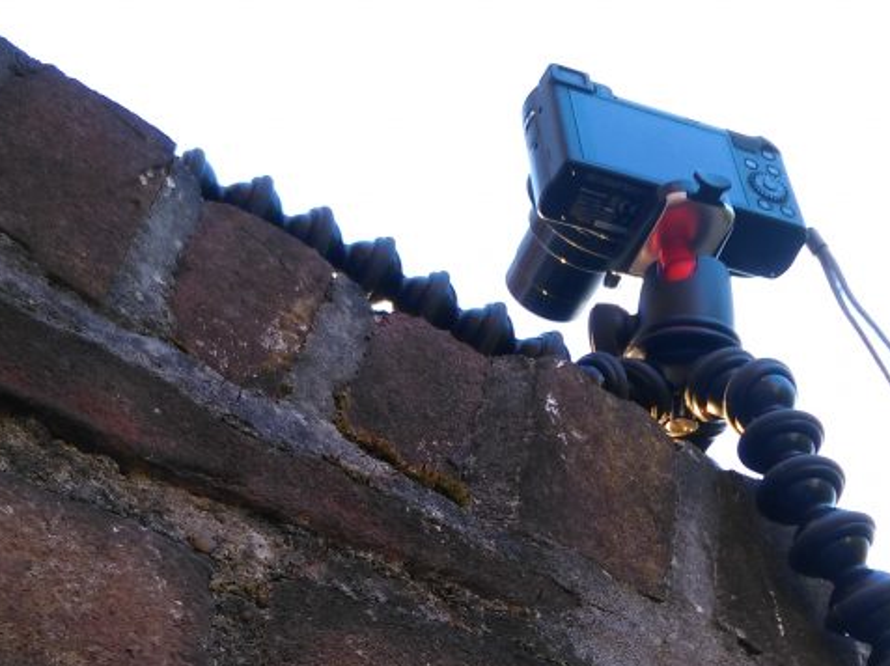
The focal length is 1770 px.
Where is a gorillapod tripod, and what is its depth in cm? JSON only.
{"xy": [795, 487], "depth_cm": 56.3}
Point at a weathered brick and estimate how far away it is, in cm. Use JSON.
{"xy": [140, 409], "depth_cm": 43.3}
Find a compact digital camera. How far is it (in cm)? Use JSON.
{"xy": [631, 193], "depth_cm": 71.3}
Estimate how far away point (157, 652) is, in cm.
39.5
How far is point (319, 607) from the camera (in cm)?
43.0
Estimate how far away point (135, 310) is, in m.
0.457
